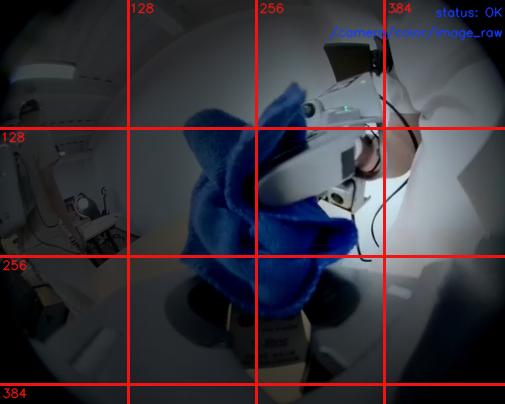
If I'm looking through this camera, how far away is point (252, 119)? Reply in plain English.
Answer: Roughly 760 mm from the viewpoint.
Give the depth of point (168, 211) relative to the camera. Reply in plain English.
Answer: It's 1274 mm away.
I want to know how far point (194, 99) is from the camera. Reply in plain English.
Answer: I'd estimate 764 mm.
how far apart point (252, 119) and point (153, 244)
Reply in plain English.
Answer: Around 1014 mm, point to point.
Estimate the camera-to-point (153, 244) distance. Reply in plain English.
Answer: Depth: 511 mm.
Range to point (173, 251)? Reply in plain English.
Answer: Around 472 mm.
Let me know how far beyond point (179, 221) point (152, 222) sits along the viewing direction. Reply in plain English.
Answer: Close to 664 mm.
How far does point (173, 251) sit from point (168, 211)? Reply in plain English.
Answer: That's roughly 1052 mm.
